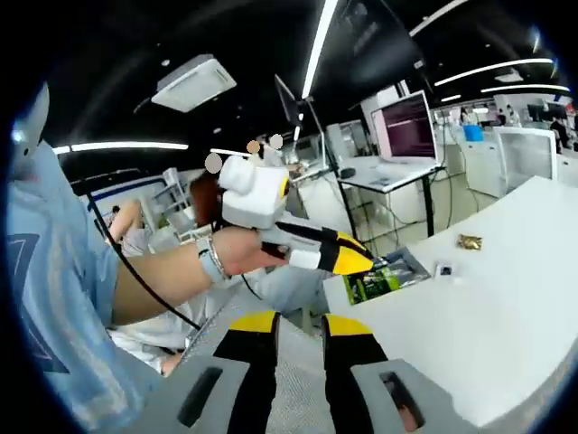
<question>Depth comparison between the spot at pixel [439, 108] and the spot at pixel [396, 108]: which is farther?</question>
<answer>the spot at pixel [439, 108]</answer>
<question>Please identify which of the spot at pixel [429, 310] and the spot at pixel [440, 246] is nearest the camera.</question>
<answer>the spot at pixel [429, 310]</answer>
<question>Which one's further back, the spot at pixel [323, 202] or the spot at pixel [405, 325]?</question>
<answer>the spot at pixel [323, 202]</answer>
